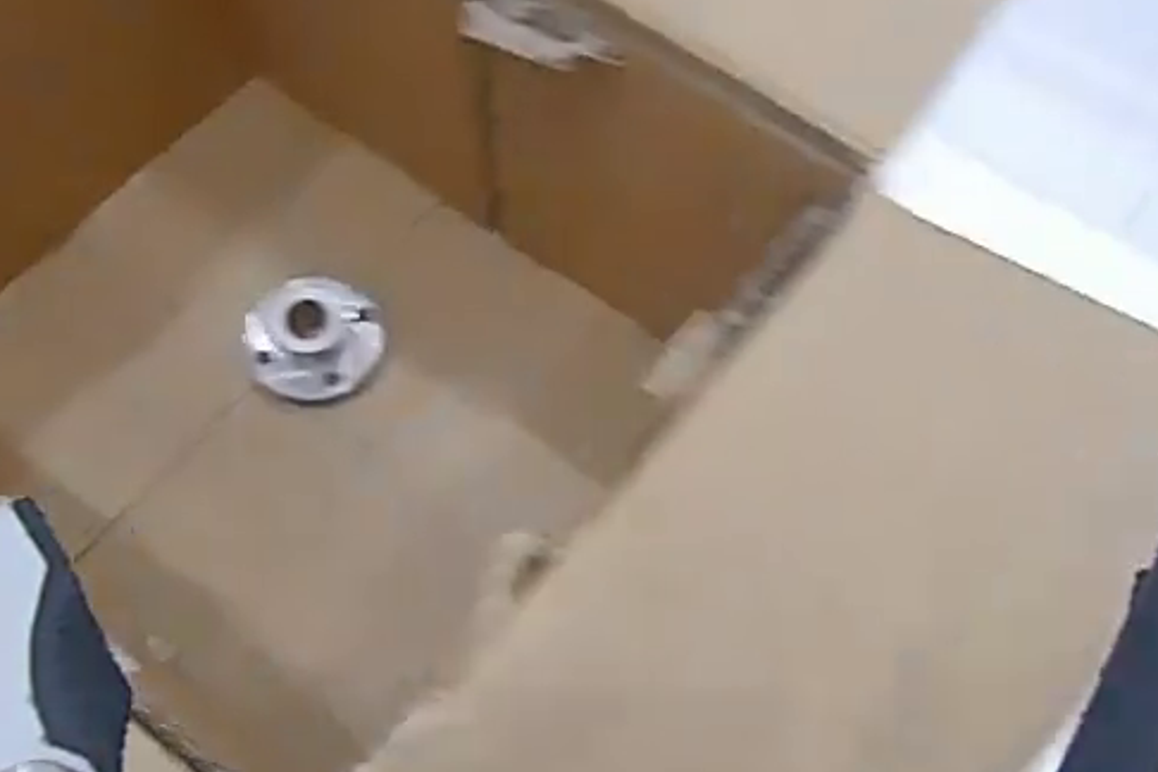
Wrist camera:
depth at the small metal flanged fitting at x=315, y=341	45.5 cm
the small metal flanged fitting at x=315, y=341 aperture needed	5.5 cm
